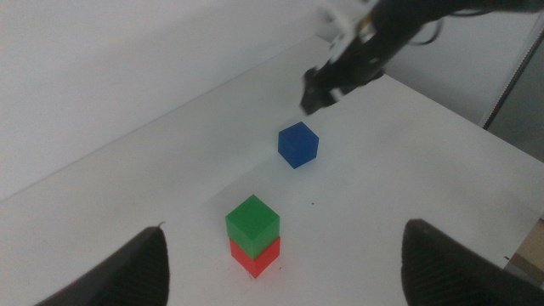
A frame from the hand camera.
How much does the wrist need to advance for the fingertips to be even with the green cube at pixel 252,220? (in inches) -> 12.5 inches
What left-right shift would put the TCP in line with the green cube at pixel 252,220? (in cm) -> Left by 2.8 centimeters
